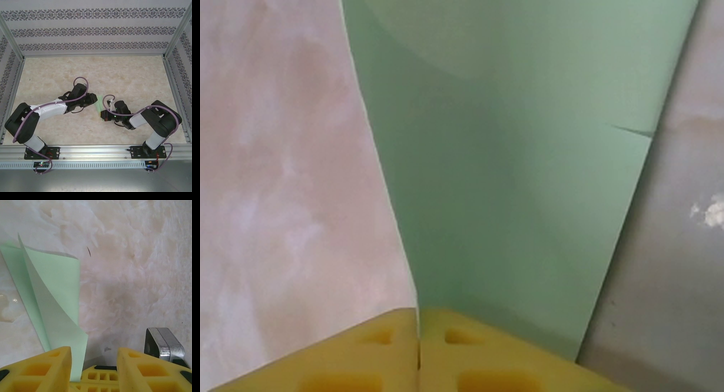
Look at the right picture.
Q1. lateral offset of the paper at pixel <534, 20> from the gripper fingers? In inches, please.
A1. 0.7 inches to the right

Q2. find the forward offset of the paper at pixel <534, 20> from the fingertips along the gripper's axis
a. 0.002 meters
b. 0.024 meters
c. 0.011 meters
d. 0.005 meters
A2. b. 0.024 meters

